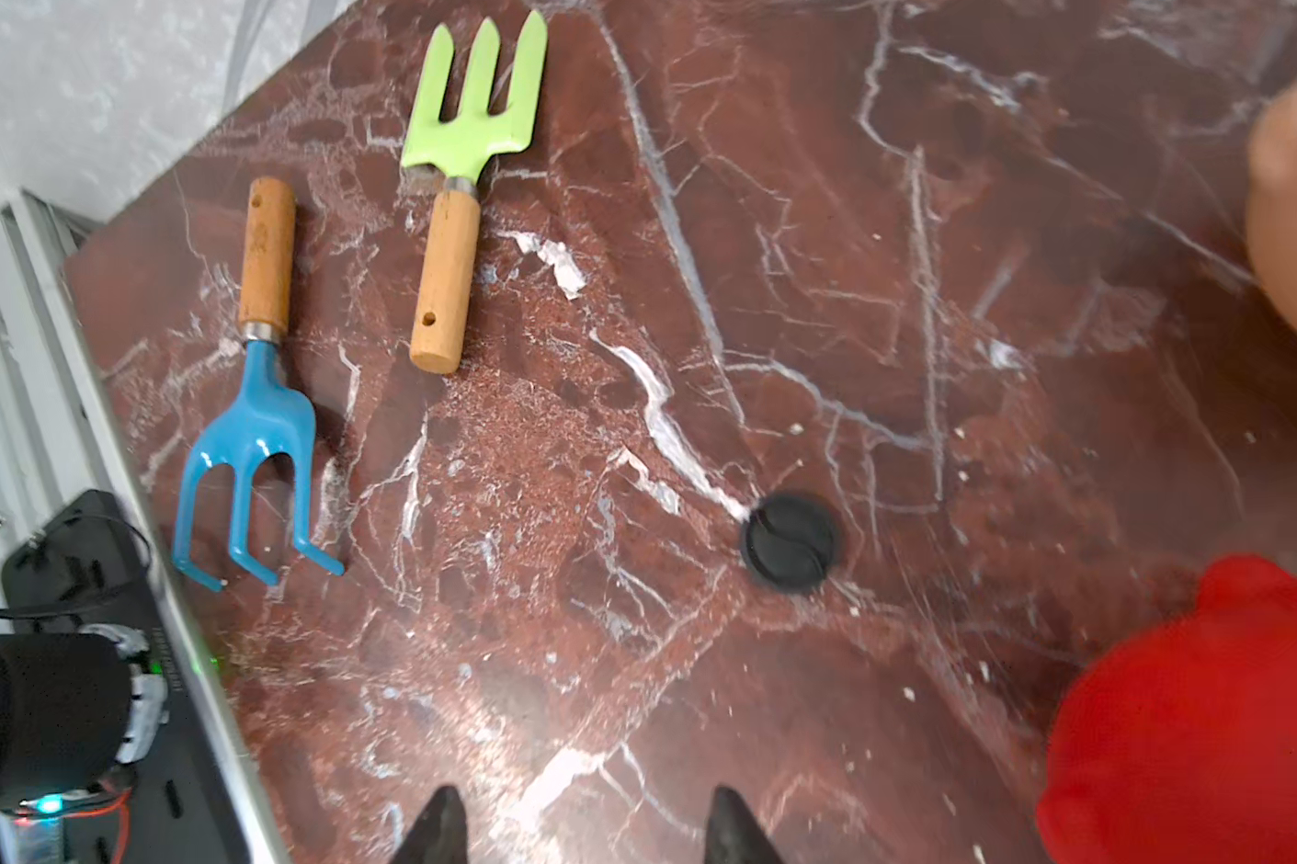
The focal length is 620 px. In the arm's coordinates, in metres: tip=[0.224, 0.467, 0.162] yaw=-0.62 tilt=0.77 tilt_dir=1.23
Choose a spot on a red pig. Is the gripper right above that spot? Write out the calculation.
Red pig: pixel (1263, 745)
Spot straight below the gripper: (682, 715)
Error right in the picture ~ 0.128 m
Error up in the picture ~ 0.007 m, ignoring height (the point only appears below the landing spot because of the viewpoint)
Picture right, in the arm's axes = (cos(yaw), sin(yaw)) = (cos(-0.62), sin(-0.62)) = (0.814, -0.581)
Picture up, in the arm's axes = (-sin(yaw), cos(yaw)) = (0.581, 0.814)
Move = error right * picture right + error up * picture up = 0.128 * (0.814, -0.581) + 0.007 * (0.581, 0.814) = (0.108, -0.069) m
New position = tip + move = (0.224, 0.467) + (0.108, -0.069) = (0.332, 0.398) m
Distance to move = sqrt(0.108**2 + (-0.069)**2) = 0.128 m
Lined up (within 0.02 m)? 0.128 >= 0.02, so no
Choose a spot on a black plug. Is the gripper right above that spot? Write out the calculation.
Black plug: pixel (789, 541)
Spot straight below the gripper: (682, 715)
Error right in the picture ~ 0.043 m
Error up in the picture ~ 0.060 m
Picture right, in the arm's axes = (cos(yaw), sin(yaw)) = (cos(-0.62), sin(-0.62)) = (0.814, -0.581)
Picture up, in the arm's axes = (-sin(yaw), cos(yaw)) = (0.581, 0.814)
Move = error right * picture right + error up * picture up = 0.043 * (0.814, -0.581) + 0.060 * (0.581, 0.814) = (0.070, 0.024) m
New position = tip + move = (0.224, 0.467) + (0.070, 0.024) = (0.294, 0.491) m
Distance to move = sqrt(0.070**2 + 0.024**2) = 0.074 m
Lined up (within 0.02 m)? 0.074 >= 0.02, so no
